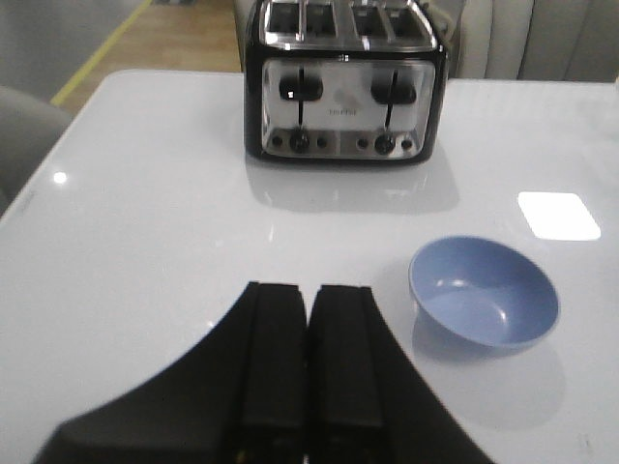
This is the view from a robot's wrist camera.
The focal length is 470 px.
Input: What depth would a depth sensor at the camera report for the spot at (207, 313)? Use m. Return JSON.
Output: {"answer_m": 0.47}
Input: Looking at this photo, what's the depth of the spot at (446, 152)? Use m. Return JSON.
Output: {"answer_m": 0.72}
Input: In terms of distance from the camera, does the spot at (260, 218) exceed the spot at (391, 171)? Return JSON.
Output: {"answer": false}
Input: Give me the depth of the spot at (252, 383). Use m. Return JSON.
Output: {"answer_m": 0.08}
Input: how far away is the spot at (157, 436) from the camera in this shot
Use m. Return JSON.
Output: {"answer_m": 0.06}
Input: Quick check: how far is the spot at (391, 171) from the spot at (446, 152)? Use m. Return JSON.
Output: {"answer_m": 0.11}
